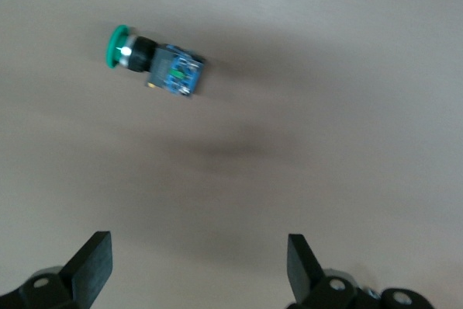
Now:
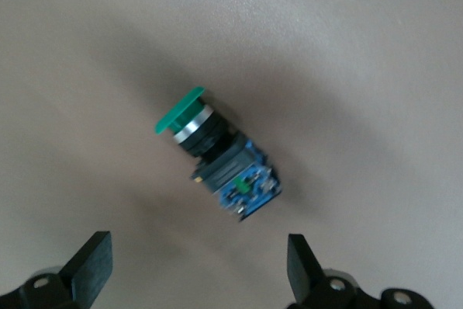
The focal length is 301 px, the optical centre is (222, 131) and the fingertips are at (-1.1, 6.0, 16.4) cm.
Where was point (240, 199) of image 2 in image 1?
[181, 83]
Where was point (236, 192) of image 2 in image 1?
[177, 79]
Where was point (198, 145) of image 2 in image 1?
[137, 61]
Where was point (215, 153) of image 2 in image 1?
[150, 61]
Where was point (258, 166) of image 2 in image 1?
[180, 55]
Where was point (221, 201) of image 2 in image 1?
[171, 90]
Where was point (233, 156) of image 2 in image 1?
[161, 56]
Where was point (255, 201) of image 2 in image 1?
[192, 80]
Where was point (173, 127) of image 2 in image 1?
[116, 58]
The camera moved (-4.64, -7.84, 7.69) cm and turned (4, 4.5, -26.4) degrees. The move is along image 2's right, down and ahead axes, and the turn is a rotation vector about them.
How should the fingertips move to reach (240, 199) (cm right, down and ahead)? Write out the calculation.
Same point in image 1: (181, 83)
Lens distortion: small
With the camera's turn undone = (181, 83) rotated by (-4, -4.5, 26.4) degrees = (179, 85)
Parallax in y = 85 - 199 = -114 px
Pixels from centre = 85 - 131 = -46 px
Depth = (focal length * move down - pixels from centre * move ahead) / parallax = (301 * (-7.84) - (-46) * 7.69) / (-114) = (-2359.84 - (-353.74)) / (-114) = -2006.1 / (-114) = 17.6 cm
Right of the camera = (x - centre x) * depth / focal length = (240 - 222) * 17.6 / 301 = 1.1 cm
Down from the camera = (y - centre y) * depth / focal length = (199 - 131) * 17.6 / 301 = 4.0 cm
From the fingertips = (right, down, depth) - fingertips = (1.1, 4.0, 17.6) - (-1.1, 6.0, 16.4) = (2.2, -2.0, 1.2) cm
If I closed now, would that point be between the fingertips? no
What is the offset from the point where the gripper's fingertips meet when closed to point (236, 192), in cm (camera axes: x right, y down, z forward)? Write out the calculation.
Same point in image 1: (177, 79)
Lens distortion: small
With the camera's turn undone = (177, 79) rotated by (-4, -4.5, 26.4) degrees = (177, 79)
Parallax in y = 79 - 192 = -113 px
Pixels from centre = 79 - 131 = -52 px
Depth = (focal length * move down - pixels from centre * move ahead) / parallax = (301 * (-7.84) - (-52) * 7.69) / (-113) = (-2359.84 - (-399.88)) / (-113) = -1959.96 / (-113) = 17.3 cm
Right of the camera = (x - centre x) * depth / focal length = (236 - 222) * 17.3 / 301 = 0.8 cm
Down from the camera = (y - centre y) * depth / focal length = (192 - 131) * 17.3 / 301 = 3.5 cm
From the fingertips = (right, down, depth) - fingertips = (0.8, 3.5, 17.3) - (-1.1, 6.0, 16.4) = (1.9, -2.5, 0.9) cm
If I closed now, would that point be between the fingertips? no
